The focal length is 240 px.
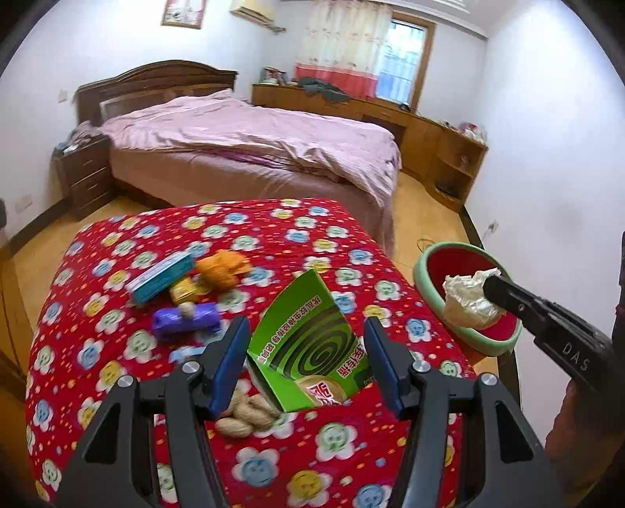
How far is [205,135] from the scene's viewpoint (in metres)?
1.031

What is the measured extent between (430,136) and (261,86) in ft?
8.010

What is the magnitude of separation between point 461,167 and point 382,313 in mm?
2556

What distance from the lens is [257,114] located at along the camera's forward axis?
1724 mm

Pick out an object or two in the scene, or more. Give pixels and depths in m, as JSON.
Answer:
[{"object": "green carton", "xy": [309, 340], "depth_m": 0.113}, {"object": "floral bench", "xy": [272, 226], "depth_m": 0.403}]

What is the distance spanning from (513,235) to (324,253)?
1.455 metres

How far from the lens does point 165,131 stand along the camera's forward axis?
3.674ft

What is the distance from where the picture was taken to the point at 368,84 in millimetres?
2581

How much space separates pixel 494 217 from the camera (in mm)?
1392

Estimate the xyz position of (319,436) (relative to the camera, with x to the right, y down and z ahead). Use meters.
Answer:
(0.009, 0.156, 0.169)

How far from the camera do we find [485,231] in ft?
4.889

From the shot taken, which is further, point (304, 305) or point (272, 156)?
point (272, 156)

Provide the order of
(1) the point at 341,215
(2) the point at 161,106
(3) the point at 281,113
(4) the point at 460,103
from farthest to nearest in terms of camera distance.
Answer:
(4) the point at 460,103 → (3) the point at 281,113 → (2) the point at 161,106 → (1) the point at 341,215

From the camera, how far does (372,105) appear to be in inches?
99.82

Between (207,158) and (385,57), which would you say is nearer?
(207,158)

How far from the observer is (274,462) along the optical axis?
5.65 inches

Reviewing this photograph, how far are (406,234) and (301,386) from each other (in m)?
1.669

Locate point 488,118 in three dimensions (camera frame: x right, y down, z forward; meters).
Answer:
(1.859, -1.459, 1.654)
